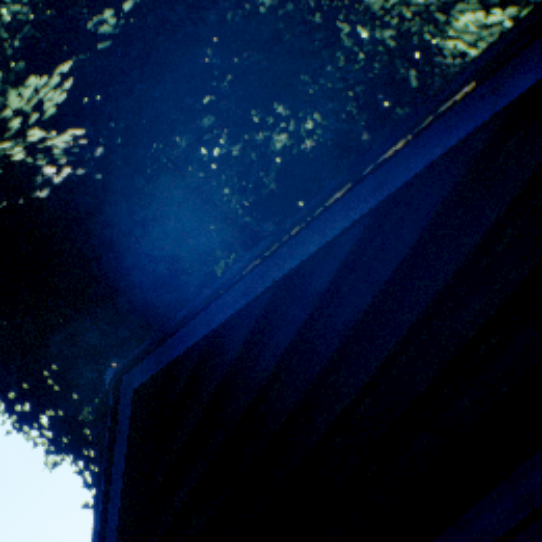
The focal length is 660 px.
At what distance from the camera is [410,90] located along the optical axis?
23.5 meters

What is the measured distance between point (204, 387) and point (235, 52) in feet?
43.7

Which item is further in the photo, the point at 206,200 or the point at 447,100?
the point at 206,200

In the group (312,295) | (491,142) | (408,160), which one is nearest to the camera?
(408,160)

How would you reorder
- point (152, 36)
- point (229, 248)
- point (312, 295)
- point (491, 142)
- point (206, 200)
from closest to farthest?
point (491, 142) → point (312, 295) → point (152, 36) → point (206, 200) → point (229, 248)

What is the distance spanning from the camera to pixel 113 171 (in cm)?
1773

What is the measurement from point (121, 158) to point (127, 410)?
14.0 m

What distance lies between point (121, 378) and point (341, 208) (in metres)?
2.29

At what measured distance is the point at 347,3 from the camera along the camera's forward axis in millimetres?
17325

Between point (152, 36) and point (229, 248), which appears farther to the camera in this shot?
point (229, 248)

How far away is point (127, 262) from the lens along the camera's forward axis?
15983mm

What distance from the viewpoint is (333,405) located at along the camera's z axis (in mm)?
4382

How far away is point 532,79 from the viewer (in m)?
2.89

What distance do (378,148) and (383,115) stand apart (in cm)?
2158

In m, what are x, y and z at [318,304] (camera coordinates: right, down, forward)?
(0.26, 0.22, 4.31)

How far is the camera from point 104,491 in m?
5.18

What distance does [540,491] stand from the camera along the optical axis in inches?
145

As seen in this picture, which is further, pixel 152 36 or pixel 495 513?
pixel 152 36

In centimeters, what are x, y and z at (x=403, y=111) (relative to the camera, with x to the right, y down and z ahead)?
(440, -559, 2542)

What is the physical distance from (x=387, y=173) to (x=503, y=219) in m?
0.67

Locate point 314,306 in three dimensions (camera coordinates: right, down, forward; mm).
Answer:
(241, 229, 4333)

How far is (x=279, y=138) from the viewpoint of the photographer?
79.7 feet

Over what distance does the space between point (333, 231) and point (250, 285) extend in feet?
2.13
